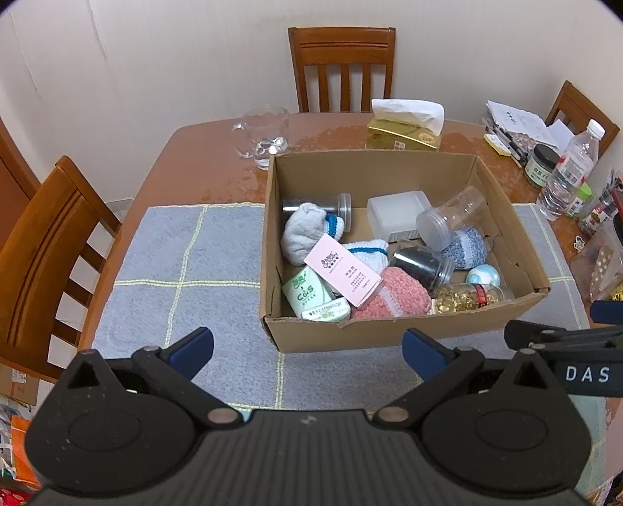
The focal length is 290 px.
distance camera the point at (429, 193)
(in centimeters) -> Approx. 39.0 cm.
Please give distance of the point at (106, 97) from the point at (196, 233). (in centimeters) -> Approx. 112.0 cm.
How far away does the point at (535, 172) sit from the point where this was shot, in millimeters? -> Approx. 434 mm.
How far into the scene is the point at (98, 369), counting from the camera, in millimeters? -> Approx. 68 mm.
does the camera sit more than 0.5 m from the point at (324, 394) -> No.
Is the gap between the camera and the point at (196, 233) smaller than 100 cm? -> Yes.
